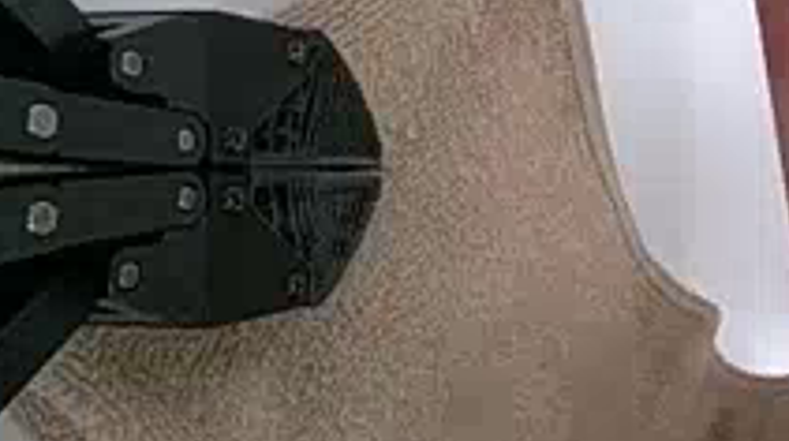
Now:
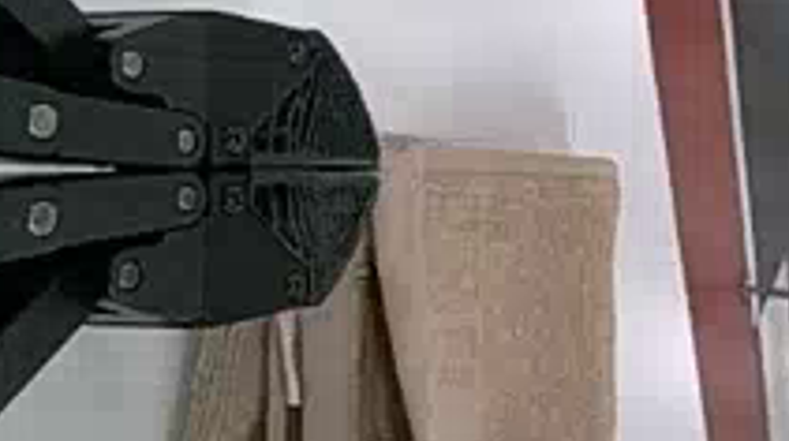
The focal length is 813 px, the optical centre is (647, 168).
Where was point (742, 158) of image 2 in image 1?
out of view
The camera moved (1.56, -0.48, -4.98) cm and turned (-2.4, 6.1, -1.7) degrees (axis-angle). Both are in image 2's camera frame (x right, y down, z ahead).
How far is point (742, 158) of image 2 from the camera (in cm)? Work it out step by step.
Same point in image 1: out of view, so can't triangulate
Depth ~ 367.3 cm
